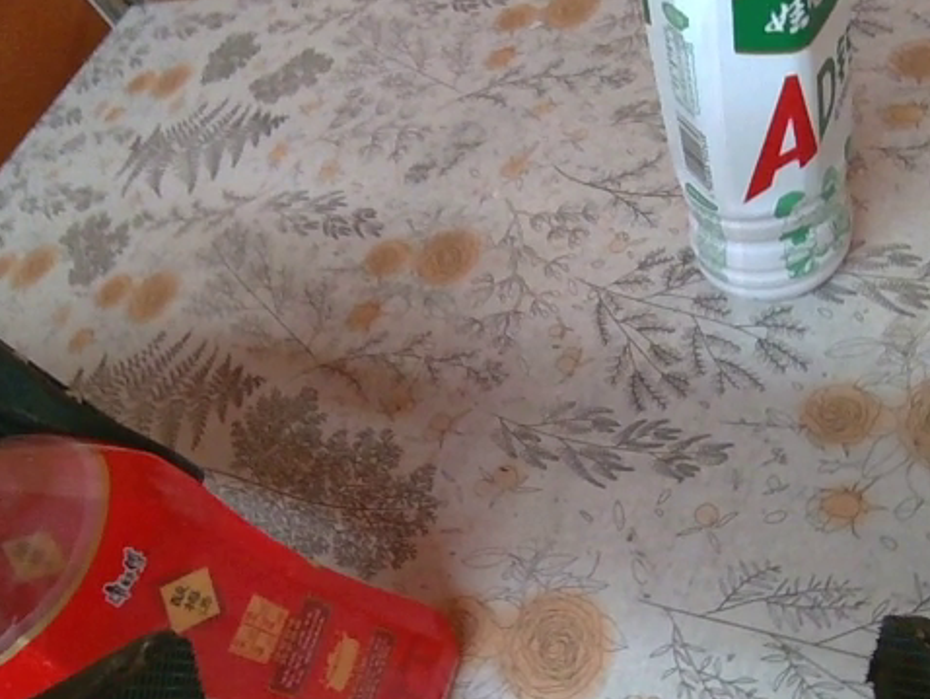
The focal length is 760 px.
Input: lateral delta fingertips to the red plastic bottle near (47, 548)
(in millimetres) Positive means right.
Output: -96
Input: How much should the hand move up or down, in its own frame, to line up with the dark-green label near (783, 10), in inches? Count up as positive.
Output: +3.0
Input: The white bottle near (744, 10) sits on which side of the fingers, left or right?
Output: right
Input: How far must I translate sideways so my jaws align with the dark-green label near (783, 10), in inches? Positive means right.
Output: +2.8
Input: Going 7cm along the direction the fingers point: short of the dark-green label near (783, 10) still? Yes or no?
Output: yes
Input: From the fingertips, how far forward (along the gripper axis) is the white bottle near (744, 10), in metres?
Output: 0.172
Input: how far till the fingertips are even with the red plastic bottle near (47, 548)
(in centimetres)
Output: 4.9
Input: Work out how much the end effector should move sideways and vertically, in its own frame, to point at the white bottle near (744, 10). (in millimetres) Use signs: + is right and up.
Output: +61, +76
